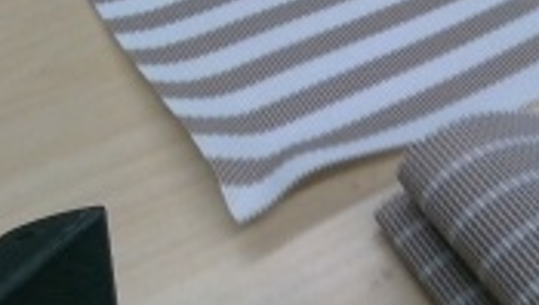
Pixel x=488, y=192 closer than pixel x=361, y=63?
Yes
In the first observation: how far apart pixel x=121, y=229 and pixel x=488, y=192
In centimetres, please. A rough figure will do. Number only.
11
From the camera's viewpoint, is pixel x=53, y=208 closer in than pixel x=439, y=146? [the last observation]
No
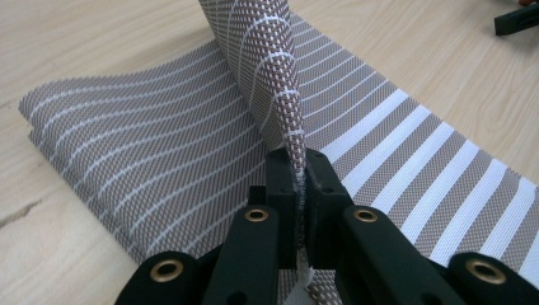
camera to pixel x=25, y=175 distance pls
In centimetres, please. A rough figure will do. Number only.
17
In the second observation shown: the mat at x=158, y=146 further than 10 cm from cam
Yes
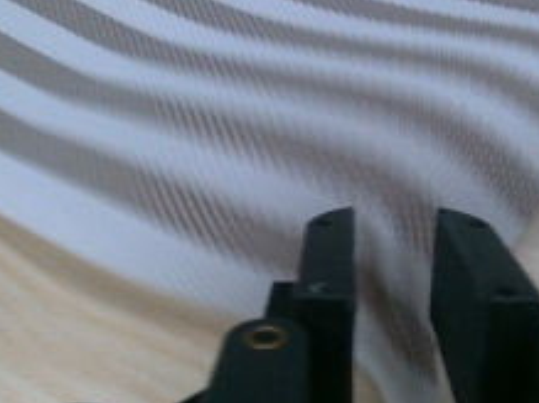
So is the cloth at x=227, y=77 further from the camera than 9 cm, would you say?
Yes
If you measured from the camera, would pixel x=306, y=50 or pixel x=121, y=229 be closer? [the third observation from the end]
pixel x=121, y=229
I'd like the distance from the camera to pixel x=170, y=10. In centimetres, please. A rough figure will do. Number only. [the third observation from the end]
28
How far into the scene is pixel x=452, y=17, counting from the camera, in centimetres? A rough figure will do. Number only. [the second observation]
32
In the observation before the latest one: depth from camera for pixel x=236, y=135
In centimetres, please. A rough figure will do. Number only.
19
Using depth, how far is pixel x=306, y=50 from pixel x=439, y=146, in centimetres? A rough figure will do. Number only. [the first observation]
9
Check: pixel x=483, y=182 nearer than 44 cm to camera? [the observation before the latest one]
Yes
